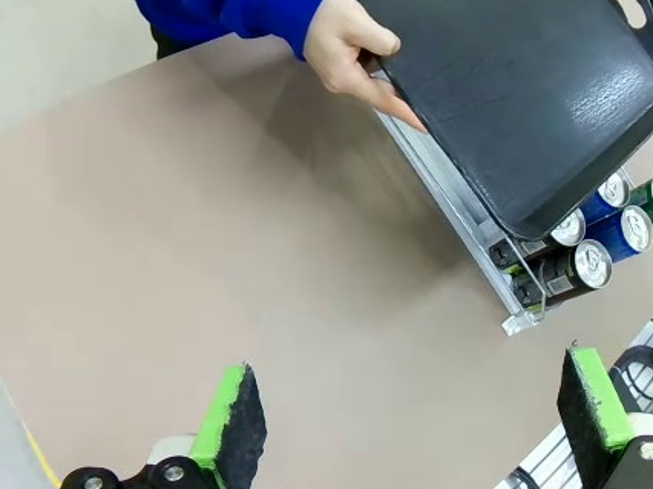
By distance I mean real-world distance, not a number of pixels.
Straight-line distance, point 474,387 to point 505,261: 15 centimeters.
Point 474,387 sits 58 centimeters from the camera.
In camera coordinates, point 193,249 has a depth of 54 centimeters.
